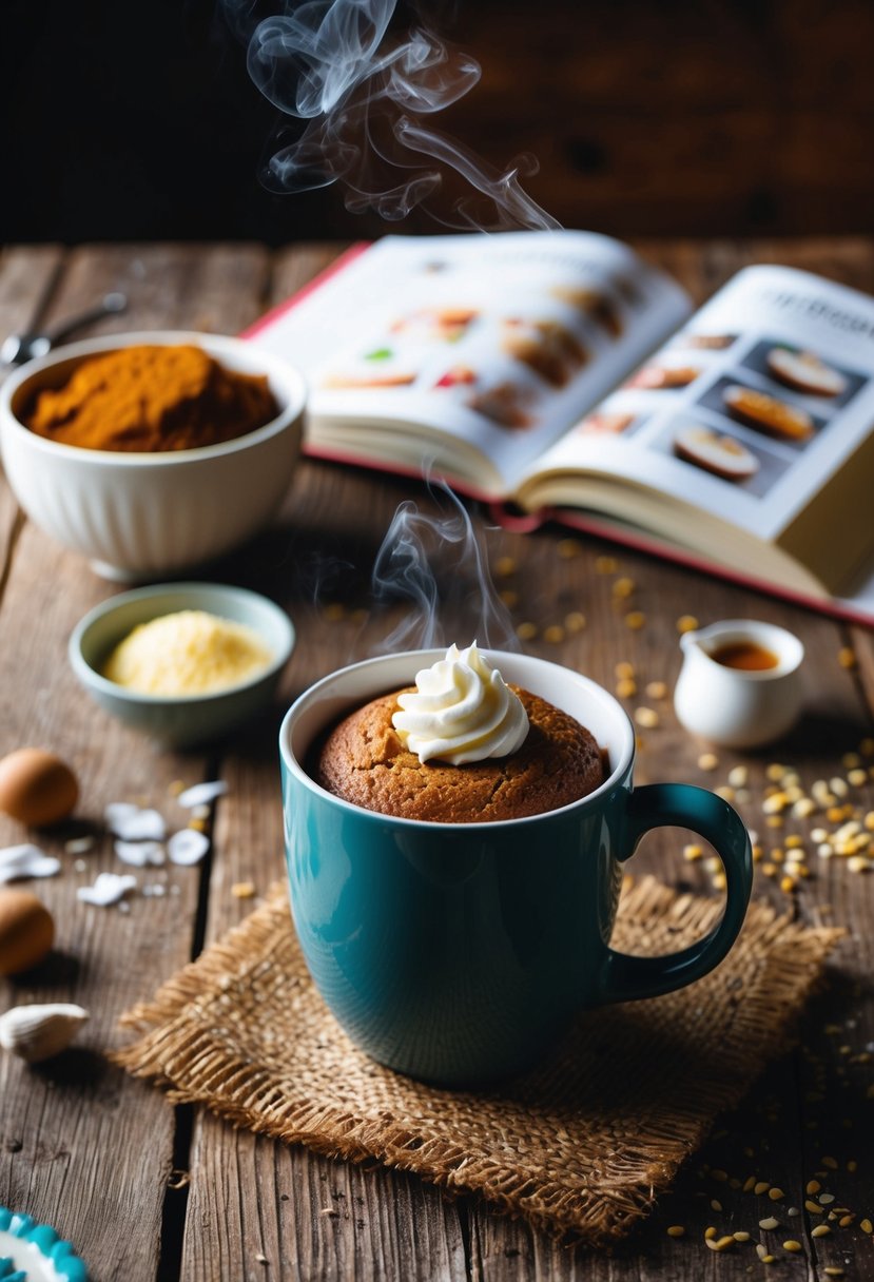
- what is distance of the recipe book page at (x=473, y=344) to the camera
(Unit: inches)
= 35.9
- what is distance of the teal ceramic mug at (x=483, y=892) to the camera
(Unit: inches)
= 21.1
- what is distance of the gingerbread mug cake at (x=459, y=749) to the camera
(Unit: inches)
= 21.8
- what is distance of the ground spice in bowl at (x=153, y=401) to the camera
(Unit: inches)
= 31.3
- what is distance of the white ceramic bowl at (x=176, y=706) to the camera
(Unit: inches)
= 27.8
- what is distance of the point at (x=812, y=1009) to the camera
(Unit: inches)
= 24.0
